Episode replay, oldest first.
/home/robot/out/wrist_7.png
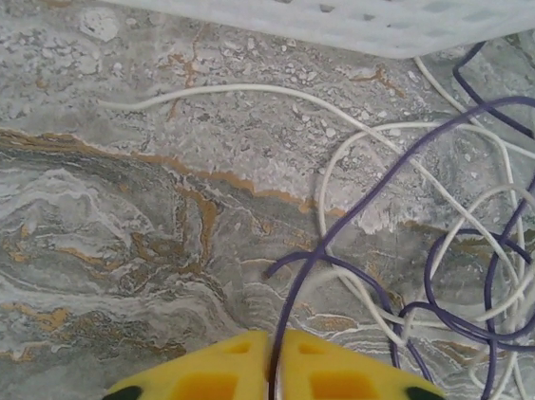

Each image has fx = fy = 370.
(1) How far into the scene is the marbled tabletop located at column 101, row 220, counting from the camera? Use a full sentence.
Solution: Along the camera's viewing axis, the marbled tabletop located at column 101, row 220 is 10.4 cm out.
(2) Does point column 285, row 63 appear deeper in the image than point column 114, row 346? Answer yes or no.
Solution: yes
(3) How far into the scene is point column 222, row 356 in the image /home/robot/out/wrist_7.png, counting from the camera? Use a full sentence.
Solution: Relative to the camera, point column 222, row 356 in the image /home/robot/out/wrist_7.png sits at a depth of 7.4 cm.
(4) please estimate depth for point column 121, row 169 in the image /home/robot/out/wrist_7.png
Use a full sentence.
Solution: Looking through the camera, point column 121, row 169 in the image /home/robot/out/wrist_7.png is about 10.6 cm away.
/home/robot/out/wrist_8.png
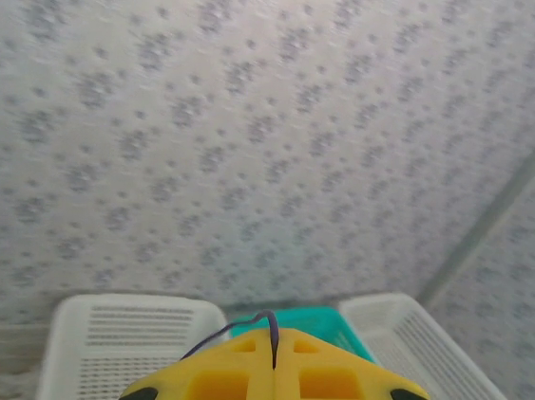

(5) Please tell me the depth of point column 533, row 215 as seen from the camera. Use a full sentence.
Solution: The photo places point column 533, row 215 at a depth of 83.3 cm.
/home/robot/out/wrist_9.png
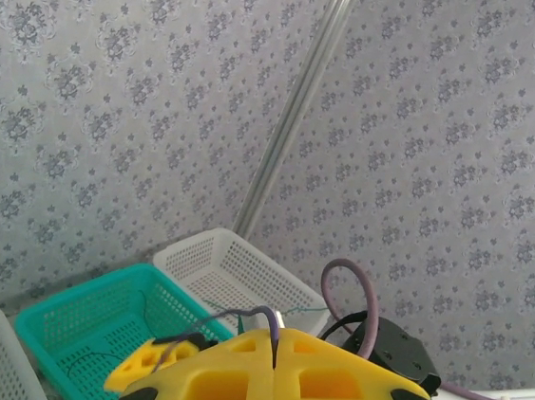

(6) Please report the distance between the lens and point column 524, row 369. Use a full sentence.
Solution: Judging by eye, point column 524, row 369 is 71.9 cm from the camera.
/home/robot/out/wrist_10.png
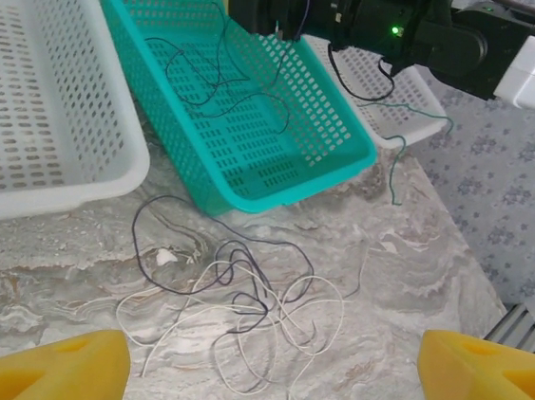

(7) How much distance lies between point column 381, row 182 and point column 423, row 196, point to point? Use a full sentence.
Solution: As the crow flies, point column 381, row 182 to point column 423, row 196 is 11.1 cm.
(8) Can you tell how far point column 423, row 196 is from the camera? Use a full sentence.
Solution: The camera sees point column 423, row 196 at a depth of 70.9 cm.
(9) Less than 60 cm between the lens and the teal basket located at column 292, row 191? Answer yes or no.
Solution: yes
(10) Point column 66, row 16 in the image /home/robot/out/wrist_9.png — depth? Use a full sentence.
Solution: Seen from the camera, point column 66, row 16 in the image /home/robot/out/wrist_9.png lies at a depth of 46.9 cm.
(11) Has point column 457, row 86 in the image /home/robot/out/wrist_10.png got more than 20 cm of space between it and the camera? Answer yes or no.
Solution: yes
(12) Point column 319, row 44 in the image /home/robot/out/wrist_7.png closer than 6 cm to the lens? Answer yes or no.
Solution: no
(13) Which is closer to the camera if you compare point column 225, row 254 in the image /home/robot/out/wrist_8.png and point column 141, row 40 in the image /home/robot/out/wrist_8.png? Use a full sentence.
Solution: Comparing point column 225, row 254 in the image /home/robot/out/wrist_8.png and point column 141, row 40 in the image /home/robot/out/wrist_8.png, the smaller distance from the camera belongs to point column 141, row 40 in the image /home/robot/out/wrist_8.png.
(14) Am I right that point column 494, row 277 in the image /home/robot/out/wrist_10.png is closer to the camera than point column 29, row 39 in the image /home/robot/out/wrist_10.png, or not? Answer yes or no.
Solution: no
